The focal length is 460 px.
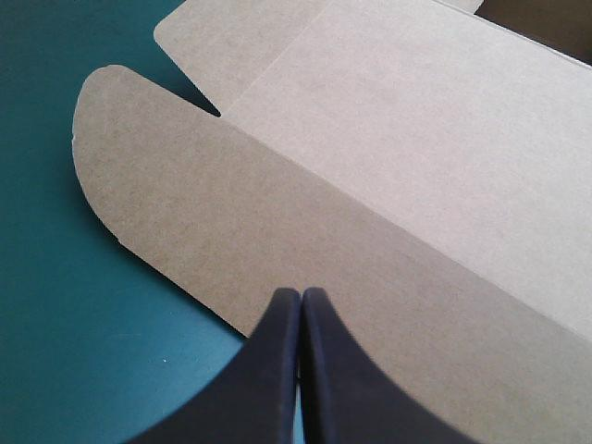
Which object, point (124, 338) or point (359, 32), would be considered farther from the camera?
point (359, 32)

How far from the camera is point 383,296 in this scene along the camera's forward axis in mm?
252

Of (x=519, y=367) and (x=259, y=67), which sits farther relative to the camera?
(x=259, y=67)

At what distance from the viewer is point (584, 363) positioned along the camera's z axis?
0.233m

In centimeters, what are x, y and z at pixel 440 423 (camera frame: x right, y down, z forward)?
(2.1, 3.2, 6.5)

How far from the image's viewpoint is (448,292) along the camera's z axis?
25.0 cm

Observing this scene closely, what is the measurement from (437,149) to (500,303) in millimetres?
101

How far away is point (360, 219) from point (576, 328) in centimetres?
12.5

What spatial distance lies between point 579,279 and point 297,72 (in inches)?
8.50

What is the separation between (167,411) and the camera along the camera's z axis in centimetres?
23.2

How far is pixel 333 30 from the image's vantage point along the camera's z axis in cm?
33.9

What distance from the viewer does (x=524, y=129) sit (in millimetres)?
295

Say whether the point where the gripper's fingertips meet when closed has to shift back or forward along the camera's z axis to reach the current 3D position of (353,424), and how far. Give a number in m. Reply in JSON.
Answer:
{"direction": "back", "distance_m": 0.058}

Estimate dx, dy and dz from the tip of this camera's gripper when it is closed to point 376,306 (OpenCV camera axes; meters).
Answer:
(0.043, 0.026, 0.128)

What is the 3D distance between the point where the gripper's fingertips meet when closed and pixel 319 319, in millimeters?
24

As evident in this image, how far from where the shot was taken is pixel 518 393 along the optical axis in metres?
0.228

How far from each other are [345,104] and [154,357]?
0.643 feet

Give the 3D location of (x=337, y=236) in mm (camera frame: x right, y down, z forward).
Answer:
(25, 21, 268)

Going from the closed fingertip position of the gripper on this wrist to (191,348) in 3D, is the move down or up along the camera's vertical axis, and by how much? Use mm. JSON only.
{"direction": "down", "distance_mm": 49}

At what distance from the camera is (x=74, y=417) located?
22.4 centimetres

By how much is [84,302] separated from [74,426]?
0.216 feet

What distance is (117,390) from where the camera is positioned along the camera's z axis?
235 mm

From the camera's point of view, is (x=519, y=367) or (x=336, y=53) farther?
(x=336, y=53)

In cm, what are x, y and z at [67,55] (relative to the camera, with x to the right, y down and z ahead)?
(-19.3, -12.3, 39.1)

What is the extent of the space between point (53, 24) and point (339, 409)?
454 millimetres
